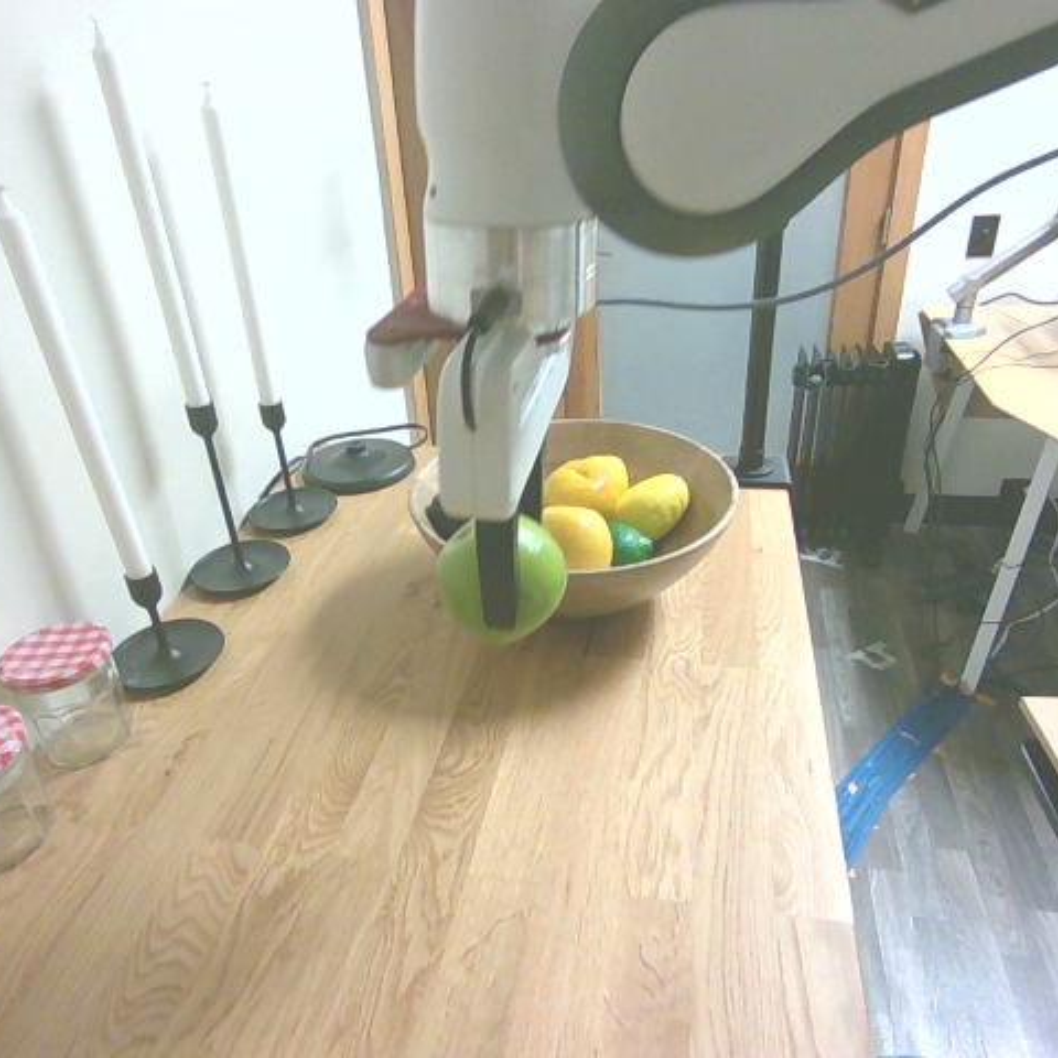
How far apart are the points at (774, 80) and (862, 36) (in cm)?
3.1
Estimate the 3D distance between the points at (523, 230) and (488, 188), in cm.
2.4
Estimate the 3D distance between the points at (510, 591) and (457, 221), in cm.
20.5
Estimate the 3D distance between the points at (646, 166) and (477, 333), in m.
0.107
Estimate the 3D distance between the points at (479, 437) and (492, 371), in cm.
3.0
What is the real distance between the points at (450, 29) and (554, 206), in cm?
8.4
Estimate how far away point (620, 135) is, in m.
0.299
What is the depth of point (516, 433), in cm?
40.6
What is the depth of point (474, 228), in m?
0.410
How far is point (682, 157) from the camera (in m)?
0.296
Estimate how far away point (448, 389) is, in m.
0.392
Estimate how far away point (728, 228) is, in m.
0.315
